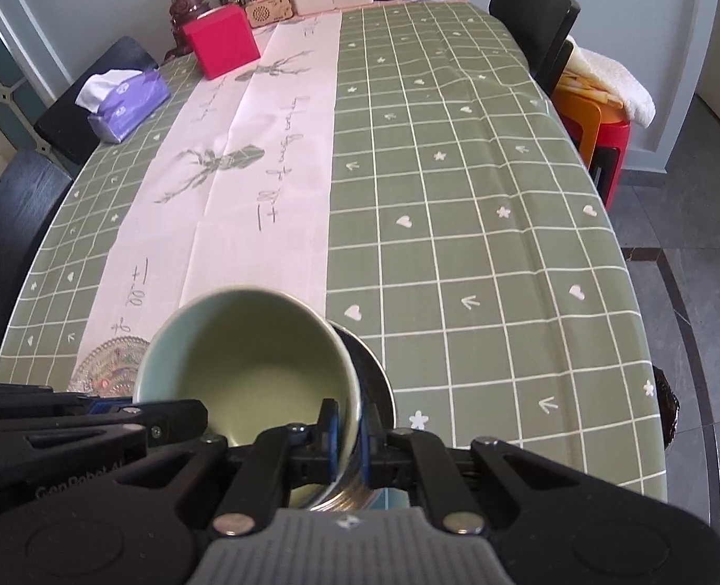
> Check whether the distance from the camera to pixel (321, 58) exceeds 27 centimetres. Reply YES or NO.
YES
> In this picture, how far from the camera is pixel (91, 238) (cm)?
roughly 46.6 centimetres
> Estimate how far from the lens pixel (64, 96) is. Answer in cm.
roughly 59.9 centimetres
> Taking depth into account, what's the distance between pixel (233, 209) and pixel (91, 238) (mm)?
roughly 245 millimetres
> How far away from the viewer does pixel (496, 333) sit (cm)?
roughly 30.2 centimetres
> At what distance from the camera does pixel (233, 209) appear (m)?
roughly 0.429 metres
